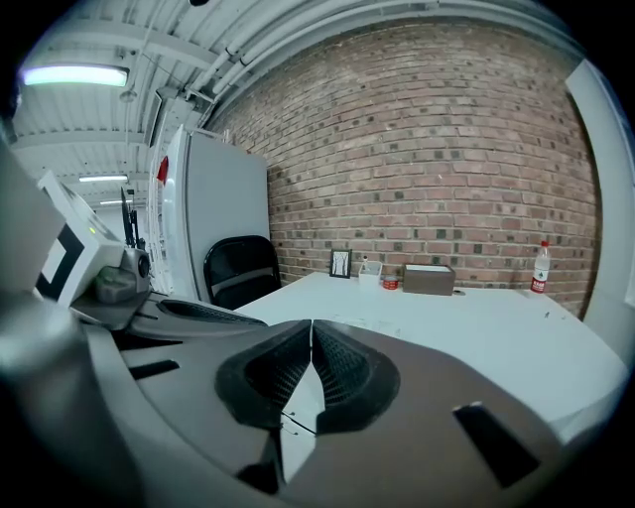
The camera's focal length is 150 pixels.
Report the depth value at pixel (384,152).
0.595 meters

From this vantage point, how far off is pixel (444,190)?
0.496 meters

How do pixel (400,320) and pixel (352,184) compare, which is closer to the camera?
Pixel (400,320)

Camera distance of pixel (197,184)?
0.537 meters

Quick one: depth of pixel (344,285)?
0.671 meters

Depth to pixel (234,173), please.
0.693 meters

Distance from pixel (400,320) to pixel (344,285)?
0.320 meters

